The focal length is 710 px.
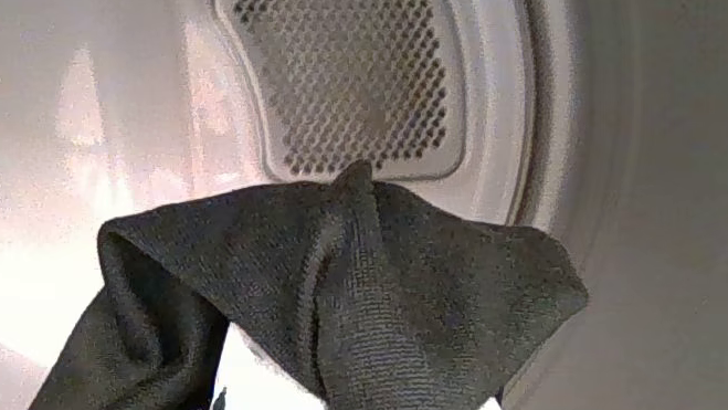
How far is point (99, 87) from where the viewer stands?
0.480 m

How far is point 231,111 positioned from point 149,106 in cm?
5.7

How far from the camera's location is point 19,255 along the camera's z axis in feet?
1.606

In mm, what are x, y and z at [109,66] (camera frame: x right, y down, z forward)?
(-174, -94, 479)

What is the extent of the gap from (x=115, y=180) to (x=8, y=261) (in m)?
0.099

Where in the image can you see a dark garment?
(356, 296)

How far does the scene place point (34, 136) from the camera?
1.575 feet

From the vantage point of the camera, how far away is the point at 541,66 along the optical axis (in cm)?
47.4

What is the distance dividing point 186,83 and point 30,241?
159 millimetres

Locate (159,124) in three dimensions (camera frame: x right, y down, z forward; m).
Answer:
(-0.143, -0.056, 0.490)

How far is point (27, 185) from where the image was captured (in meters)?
0.485

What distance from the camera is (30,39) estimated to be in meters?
0.465

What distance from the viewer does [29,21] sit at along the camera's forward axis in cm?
46.3

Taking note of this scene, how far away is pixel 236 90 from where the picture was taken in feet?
1.602

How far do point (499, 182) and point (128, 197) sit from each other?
0.826 ft
